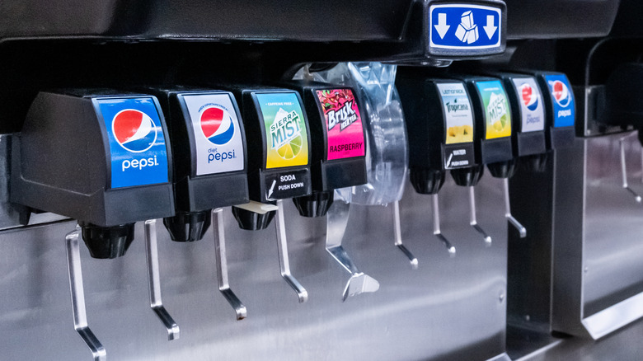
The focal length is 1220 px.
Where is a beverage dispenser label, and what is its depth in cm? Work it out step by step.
Pixel: (134, 141)
Edges: (124, 98), (146, 184)
Size in the image = √((146 - 124)² + (184 - 98)²) = 89 px
Physical size ≈ 7.0 cm
Depth = focal length × physical size / size in the image = 1220 × 7.0 / 89 = 96.0 cm
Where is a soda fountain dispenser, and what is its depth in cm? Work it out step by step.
Pixel: (97, 179)
Edges: (77, 90), (105, 357)
Size in the image = √((105 - 77)² + (357 - 90)²) = 268 px
Physical size ≈ 21.3 cm
Depth = focal length × physical size / size in the image = 1220 × 21.3 / 268 = 97.0 cm
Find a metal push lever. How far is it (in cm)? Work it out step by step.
Pixel: (157, 280)
Edges: (145, 221), (168, 339)
Size in the image = √((168 - 145)² + (339 - 221)²) = 120 px
Physical size ≈ 11.0 cm
Depth = focal length × physical size / size in the image = 1220 × 11.0 / 120 = 111.8 cm
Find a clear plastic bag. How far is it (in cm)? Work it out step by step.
Pixel: (376, 130)
Edges: (361, 63), (387, 203)
Size in the image = √((387 - 361)² + (203 - 63)²) = 142 px
Physical size ≈ 15.0 cm
Depth = focal length × physical size / size in the image = 1220 × 15.0 / 142 = 128.9 cm
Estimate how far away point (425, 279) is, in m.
1.48
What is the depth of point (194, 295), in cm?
120.9
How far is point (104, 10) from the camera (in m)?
0.90
